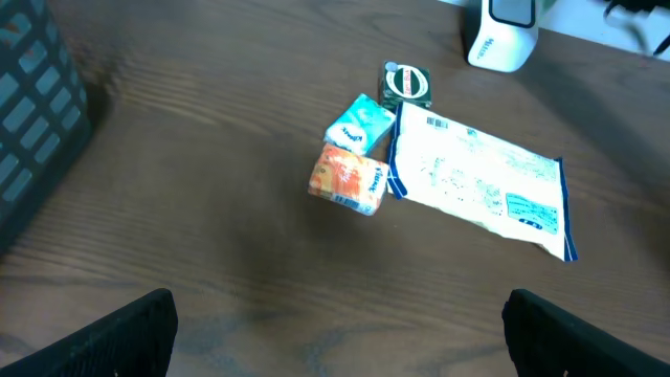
- Cutting the print down the middle and keeping only the right piece, would you still have most of the small barcode at (x=436, y=122)?
- Yes.
- Which way, left or right, should the view swing so the shot moves off the light-blue packet at (x=357, y=131) and onto the white scanner at (x=500, y=20)?
- Right.
- Seen from the camera, does reaching the light-blue packet at (x=357, y=131) from its left put the hand between the white scanner at (x=500, y=20) and the light-blue packet at (x=357, y=131)?
- No.
